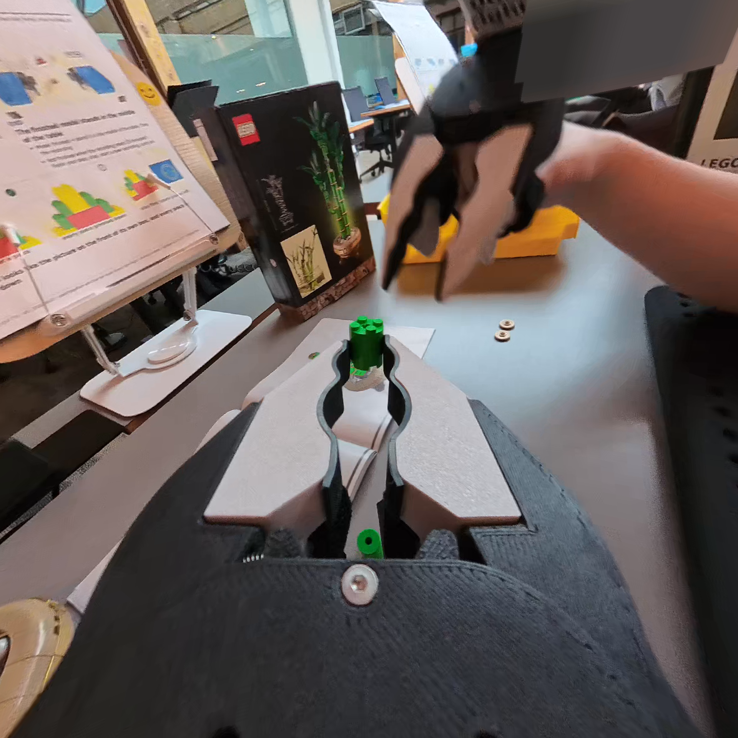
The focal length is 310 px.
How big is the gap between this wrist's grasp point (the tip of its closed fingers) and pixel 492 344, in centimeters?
25.6

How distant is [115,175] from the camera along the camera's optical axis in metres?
0.34

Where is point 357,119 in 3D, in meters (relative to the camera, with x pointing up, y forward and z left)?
(3.136, 3.896, 0.143)

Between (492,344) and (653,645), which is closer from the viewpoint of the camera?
(653,645)

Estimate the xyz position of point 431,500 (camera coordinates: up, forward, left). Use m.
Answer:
(-0.028, 0.067, -0.013)

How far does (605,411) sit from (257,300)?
1.751ft

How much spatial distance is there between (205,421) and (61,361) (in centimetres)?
254.3

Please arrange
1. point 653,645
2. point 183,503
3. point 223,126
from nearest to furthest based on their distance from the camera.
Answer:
point 183,503, point 653,645, point 223,126

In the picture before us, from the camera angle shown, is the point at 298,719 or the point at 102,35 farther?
the point at 102,35

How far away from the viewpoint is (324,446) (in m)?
0.08

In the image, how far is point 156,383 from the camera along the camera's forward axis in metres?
0.43

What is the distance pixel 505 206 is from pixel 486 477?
15.1cm

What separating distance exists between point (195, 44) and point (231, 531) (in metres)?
5.60

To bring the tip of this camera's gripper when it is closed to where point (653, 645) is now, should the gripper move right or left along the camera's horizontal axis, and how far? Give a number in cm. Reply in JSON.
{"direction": "right", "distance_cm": 15.1}

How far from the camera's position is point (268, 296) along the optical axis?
1.879ft

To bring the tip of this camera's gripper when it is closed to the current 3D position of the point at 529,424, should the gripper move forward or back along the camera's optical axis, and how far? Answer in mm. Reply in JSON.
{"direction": "forward", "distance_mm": 124}

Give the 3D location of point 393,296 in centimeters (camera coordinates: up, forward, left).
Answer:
(11.6, 49.1, -3.9)

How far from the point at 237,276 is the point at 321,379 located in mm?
2824

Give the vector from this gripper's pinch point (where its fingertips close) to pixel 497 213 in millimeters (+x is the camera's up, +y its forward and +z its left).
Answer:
(69, 13, -69)

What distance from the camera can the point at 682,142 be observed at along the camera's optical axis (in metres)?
0.46

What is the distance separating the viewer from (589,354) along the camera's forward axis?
322 millimetres

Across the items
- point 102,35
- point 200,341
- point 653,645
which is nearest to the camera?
point 653,645

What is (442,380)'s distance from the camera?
0.342 ft

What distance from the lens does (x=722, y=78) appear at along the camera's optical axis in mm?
400

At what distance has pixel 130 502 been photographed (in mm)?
292

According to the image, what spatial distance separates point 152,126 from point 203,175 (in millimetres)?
67
